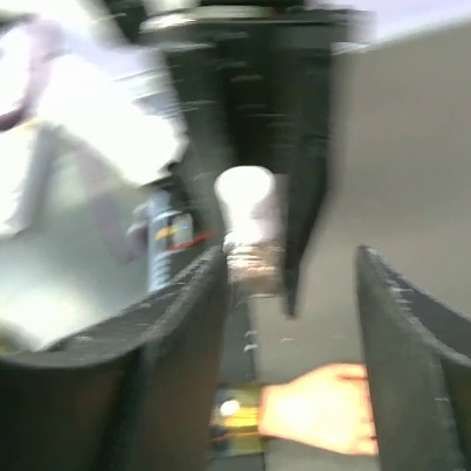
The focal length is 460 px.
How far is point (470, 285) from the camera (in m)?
0.525
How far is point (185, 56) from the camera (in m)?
0.162
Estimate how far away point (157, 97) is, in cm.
77.1
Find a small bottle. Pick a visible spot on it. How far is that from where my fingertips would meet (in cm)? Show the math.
Where the fingertips would meet: at (292, 256), depth ≈ 14.9 cm
Small bottle: at (246, 189), depth ≈ 16.6 cm
Ahead = object depth − fingertip depth = 16.6 − 14.9 = 1.7 cm
Right of the fingertips ≈ -1.7 cm
Down from the fingertips ≈ -2.2 cm
Distance = √(ahead² + right² + down²) = √(1.7² + (-1.7)² + (-2.2)²) = 3.3 cm
